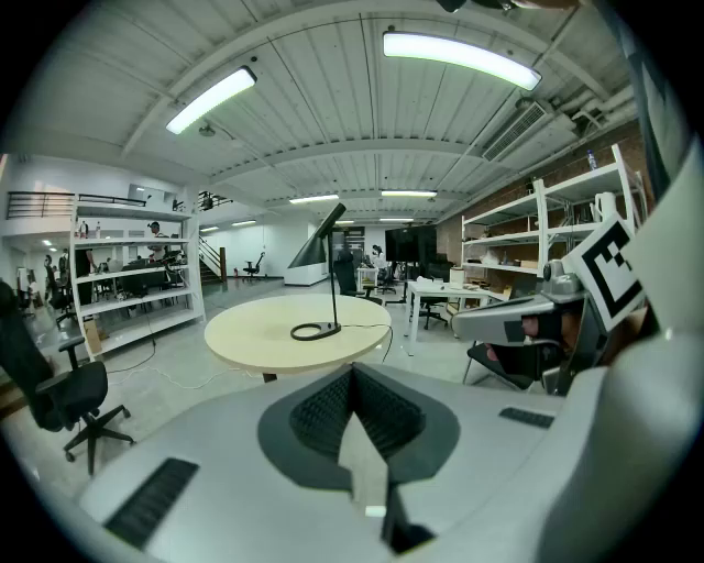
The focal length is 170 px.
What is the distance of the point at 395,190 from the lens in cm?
352.1

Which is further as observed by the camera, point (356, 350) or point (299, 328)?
point (299, 328)

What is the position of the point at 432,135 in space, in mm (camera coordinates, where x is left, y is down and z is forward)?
(-1241, -2254, 1945)

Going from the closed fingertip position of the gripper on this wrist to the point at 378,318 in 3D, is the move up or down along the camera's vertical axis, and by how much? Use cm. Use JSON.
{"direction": "down", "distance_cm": 14.7}

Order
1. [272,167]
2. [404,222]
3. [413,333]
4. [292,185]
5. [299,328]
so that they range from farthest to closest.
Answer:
[404,222] > [292,185] > [272,167] > [413,333] > [299,328]

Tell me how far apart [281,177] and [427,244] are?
3.47 metres

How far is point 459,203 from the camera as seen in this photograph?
14.453 feet

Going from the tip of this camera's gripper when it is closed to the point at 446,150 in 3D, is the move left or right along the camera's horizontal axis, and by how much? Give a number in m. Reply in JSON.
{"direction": "right", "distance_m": 1.483}

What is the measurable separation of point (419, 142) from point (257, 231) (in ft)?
18.29

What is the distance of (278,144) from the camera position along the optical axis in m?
2.18

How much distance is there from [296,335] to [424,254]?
3032 mm

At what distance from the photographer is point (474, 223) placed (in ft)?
10.23

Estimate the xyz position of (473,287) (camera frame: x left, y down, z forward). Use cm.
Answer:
(-134.2, 6.9, 161.9)

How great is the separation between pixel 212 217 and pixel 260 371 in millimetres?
7078

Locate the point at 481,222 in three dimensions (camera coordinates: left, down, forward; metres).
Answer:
(-2.740, -1.253, 2.939)

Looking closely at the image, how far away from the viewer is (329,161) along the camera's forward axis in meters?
2.85

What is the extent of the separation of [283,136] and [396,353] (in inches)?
139.50

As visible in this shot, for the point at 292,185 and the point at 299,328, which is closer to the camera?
the point at 299,328

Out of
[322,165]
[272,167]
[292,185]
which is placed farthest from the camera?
[292,185]

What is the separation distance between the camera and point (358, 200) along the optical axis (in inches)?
198.36

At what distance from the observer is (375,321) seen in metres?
0.85

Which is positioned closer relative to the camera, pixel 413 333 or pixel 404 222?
pixel 413 333

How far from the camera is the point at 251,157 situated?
2399 mm

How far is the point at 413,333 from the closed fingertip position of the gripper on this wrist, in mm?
1907

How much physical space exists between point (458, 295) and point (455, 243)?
4.39m

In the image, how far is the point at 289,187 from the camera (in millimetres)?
3949

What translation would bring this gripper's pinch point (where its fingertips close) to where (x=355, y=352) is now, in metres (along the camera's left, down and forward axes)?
(-0.004, 0.195, 0.447)
